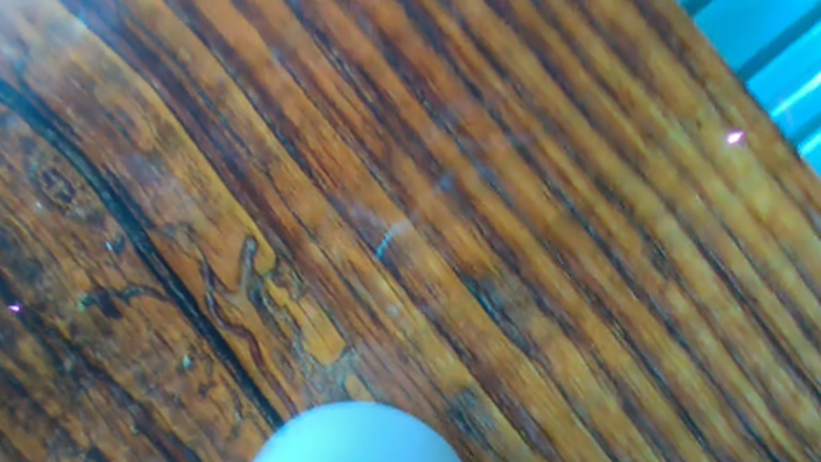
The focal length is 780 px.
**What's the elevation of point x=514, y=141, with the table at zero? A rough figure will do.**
0 mm

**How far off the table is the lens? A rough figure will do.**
396 mm

